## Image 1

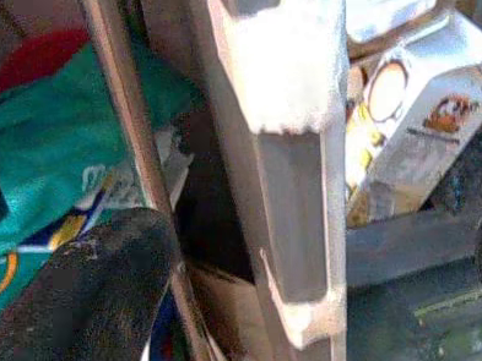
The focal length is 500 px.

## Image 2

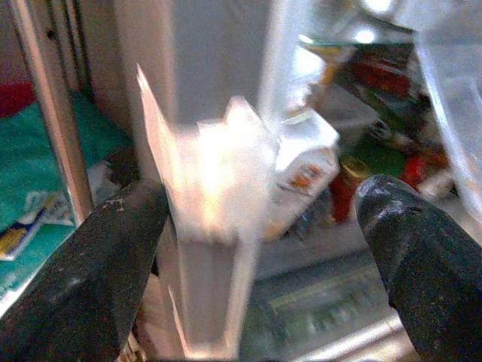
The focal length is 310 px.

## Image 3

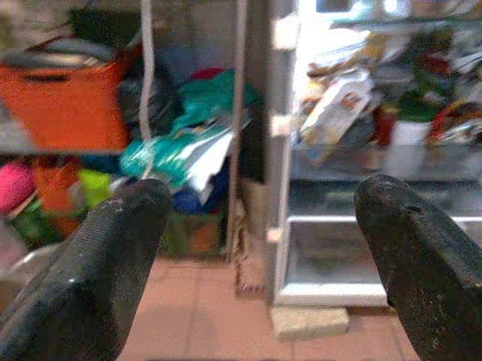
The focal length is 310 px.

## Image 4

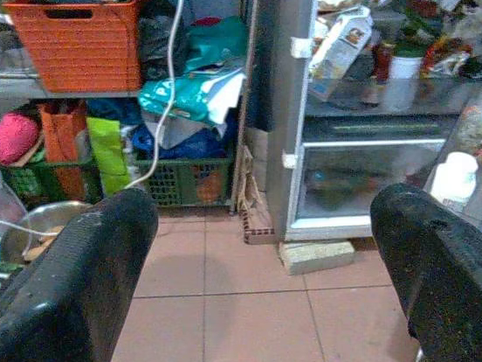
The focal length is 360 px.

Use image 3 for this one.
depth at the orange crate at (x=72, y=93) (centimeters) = 62
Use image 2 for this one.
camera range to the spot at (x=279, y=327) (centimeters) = 41
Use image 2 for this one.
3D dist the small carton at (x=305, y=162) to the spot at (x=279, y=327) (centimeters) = 24
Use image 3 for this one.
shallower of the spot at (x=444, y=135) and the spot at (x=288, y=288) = spot at (x=444, y=135)
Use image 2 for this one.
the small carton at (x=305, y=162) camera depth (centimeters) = 31
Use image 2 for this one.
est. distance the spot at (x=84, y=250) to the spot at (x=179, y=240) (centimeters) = 4
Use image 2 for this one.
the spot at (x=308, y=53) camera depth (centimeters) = 29
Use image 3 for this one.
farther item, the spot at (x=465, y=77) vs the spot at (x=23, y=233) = spot at (x=23, y=233)
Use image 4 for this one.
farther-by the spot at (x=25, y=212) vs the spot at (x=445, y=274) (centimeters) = 93
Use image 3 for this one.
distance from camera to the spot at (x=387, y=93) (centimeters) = 64
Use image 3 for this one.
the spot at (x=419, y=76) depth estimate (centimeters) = 65
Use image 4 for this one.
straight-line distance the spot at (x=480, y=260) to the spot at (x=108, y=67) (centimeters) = 88
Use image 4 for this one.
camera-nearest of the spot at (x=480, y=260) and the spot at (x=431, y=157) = spot at (x=480, y=260)
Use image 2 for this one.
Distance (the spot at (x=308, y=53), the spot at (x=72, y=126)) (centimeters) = 22
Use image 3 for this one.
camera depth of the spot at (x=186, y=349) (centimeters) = 79
